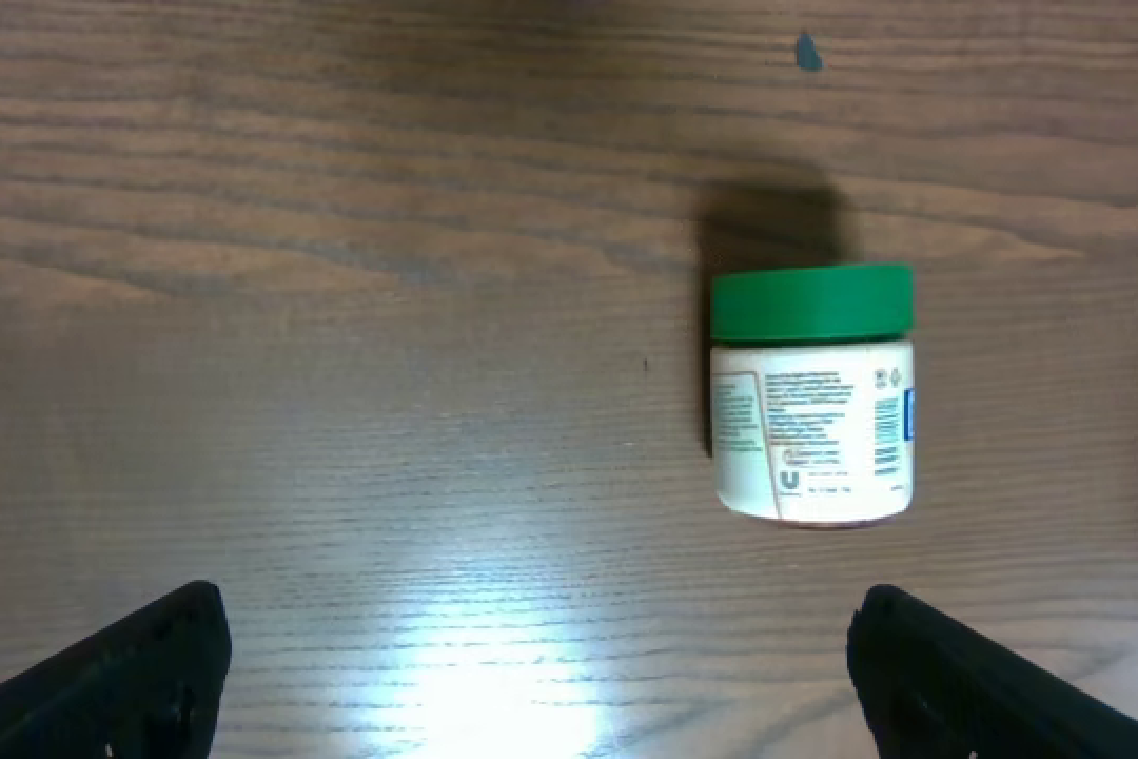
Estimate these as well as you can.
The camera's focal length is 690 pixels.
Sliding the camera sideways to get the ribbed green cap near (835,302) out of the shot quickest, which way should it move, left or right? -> Left.
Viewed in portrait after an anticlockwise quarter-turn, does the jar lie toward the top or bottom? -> Top.
